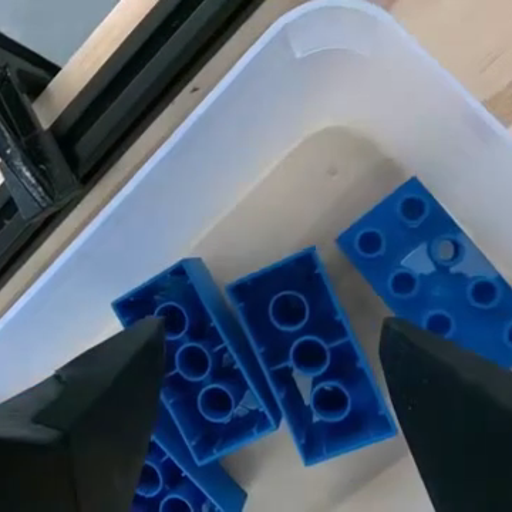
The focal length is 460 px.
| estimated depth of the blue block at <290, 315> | 15.4 cm |
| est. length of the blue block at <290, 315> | 6.3 cm |
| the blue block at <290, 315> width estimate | 3.1 cm |
